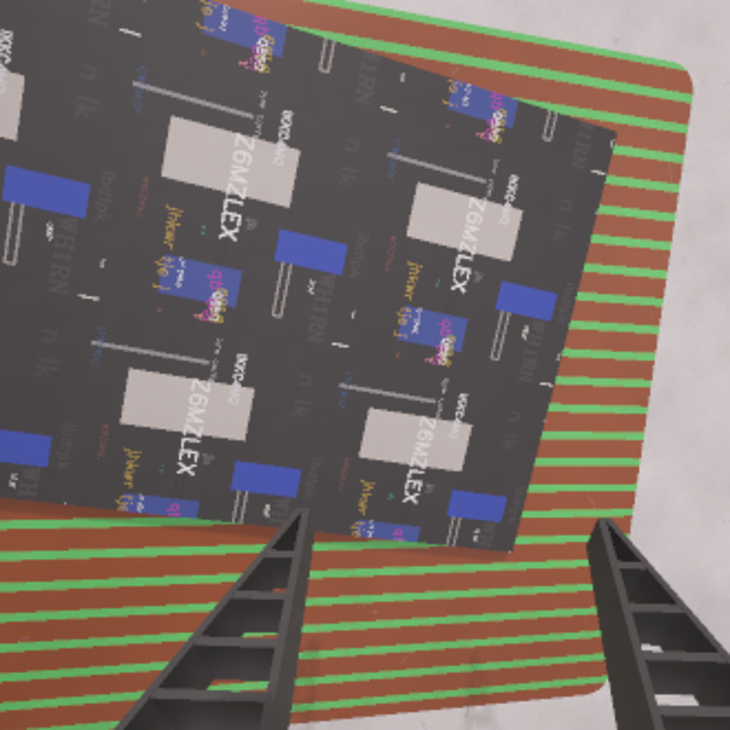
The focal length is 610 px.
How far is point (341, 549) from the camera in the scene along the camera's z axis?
0.244 m

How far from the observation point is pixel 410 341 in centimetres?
22.3

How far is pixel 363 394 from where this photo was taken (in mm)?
224

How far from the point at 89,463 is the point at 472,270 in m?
0.149

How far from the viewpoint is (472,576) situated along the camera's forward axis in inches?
10.07

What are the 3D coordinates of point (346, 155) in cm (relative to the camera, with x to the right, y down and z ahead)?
(-0.5, -7.1, 20.9)

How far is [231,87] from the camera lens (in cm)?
20.0

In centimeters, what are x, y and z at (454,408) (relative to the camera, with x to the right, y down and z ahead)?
(3.5, 1.7, 23.1)

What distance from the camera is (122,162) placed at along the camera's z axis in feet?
0.652

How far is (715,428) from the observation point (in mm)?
264

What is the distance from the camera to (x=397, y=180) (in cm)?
21.3

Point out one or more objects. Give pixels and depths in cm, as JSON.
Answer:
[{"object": "book", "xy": [164, 248], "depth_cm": 20.5}]
